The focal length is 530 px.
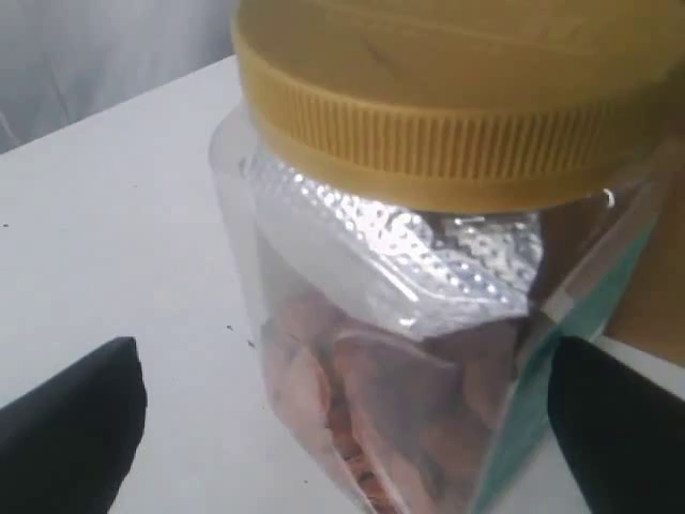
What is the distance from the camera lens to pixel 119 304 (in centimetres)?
26.6

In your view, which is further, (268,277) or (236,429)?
(268,277)

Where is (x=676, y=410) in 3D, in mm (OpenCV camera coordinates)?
(53, 28, 84)

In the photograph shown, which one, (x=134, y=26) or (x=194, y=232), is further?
(x=134, y=26)

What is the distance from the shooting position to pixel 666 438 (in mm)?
81

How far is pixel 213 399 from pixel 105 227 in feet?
0.47

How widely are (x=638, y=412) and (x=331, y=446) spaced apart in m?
0.14

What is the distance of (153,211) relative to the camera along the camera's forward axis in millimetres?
319

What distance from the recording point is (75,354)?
24.5 cm

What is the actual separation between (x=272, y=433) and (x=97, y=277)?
135mm

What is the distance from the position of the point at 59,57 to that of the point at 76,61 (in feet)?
0.04

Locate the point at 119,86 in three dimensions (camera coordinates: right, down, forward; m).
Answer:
(-0.182, -0.121, 0.438)

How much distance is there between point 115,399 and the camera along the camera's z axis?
105 mm

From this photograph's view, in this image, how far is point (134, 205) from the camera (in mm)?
324

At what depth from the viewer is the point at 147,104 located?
41.3 centimetres

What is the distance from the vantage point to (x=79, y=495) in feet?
0.31

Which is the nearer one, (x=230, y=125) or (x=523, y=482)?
(x=523, y=482)
